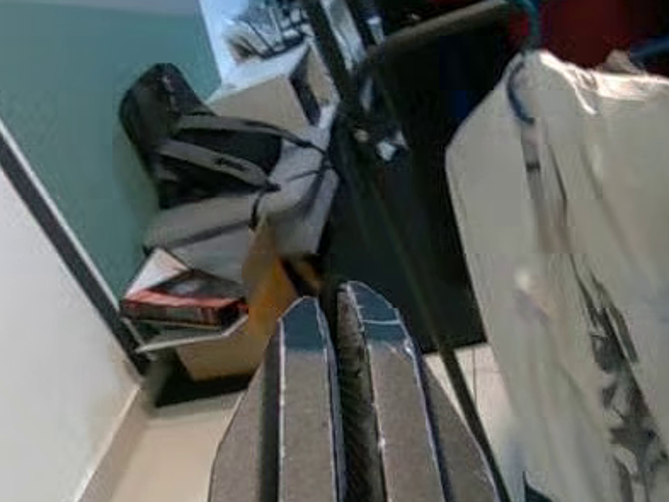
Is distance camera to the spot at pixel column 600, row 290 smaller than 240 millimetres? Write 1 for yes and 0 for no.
0

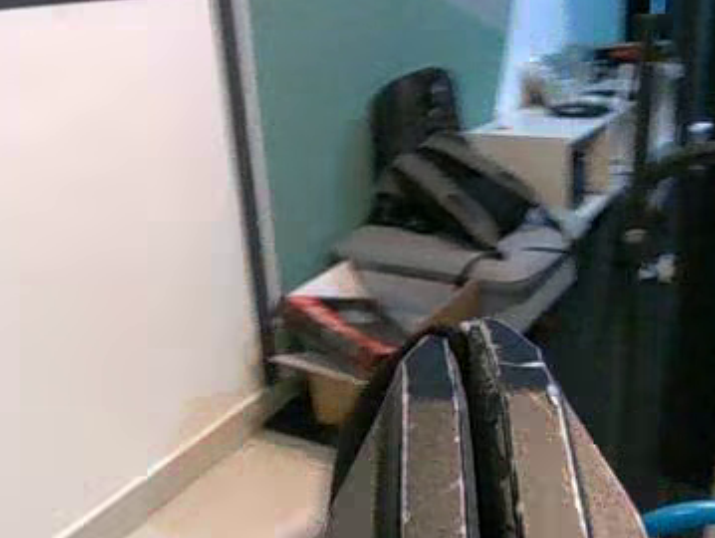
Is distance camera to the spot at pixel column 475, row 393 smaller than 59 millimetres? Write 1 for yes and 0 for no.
0

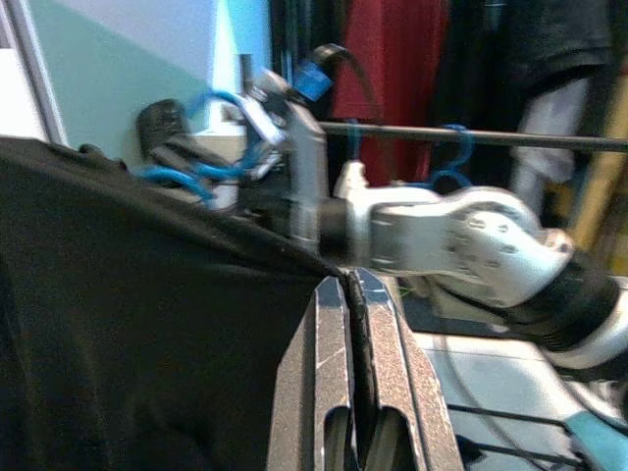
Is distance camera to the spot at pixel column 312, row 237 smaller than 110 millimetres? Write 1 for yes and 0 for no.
0

